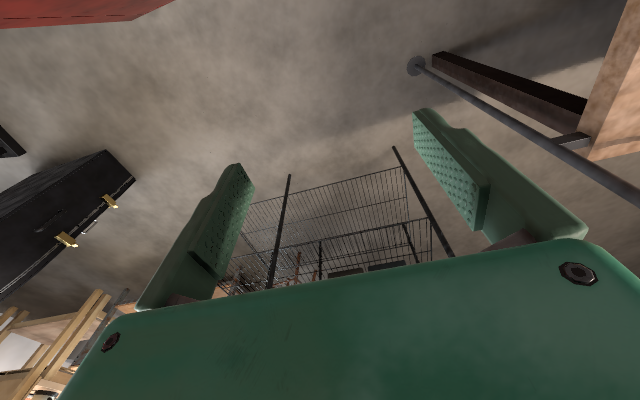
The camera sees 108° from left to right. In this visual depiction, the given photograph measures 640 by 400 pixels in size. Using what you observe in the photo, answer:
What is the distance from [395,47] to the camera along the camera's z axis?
121.2 cm

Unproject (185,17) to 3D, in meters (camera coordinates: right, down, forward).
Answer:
(-0.654, -0.887, 1.134)

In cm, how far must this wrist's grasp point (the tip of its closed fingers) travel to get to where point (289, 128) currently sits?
142.4

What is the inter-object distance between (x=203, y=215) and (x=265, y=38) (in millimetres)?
1378

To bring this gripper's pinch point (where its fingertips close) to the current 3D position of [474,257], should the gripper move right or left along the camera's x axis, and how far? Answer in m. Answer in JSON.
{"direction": "right", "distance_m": 0.026}

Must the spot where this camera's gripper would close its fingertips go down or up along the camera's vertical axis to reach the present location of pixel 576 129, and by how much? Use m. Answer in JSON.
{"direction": "up", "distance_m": 0.131}

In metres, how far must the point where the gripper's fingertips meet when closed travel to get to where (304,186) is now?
1.638

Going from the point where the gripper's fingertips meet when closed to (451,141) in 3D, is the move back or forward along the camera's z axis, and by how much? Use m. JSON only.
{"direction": "back", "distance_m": 0.049}

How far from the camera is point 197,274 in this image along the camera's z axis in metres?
0.097

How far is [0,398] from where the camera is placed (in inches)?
80.33

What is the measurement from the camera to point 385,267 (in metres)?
1.220

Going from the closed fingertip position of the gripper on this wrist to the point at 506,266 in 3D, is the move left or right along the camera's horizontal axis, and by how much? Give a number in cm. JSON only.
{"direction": "right", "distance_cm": 3.0}

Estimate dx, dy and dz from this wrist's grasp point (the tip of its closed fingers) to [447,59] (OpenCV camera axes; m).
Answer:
(0.597, -0.633, 0.953)

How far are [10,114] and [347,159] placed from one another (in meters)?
2.112

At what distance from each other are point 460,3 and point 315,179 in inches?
48.03

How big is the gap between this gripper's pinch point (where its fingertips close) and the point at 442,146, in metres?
0.067

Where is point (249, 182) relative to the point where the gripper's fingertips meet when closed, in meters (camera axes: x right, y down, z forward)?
(-0.049, 0.016, 0.008)

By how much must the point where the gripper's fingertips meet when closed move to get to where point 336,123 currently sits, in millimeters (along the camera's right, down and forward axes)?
(101, -453, 1323)

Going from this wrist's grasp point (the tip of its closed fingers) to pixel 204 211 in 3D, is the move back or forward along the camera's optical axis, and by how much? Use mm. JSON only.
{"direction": "back", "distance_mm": 32}

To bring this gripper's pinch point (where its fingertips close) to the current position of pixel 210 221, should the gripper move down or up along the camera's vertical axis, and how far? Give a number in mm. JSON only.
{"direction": "down", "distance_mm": 38}
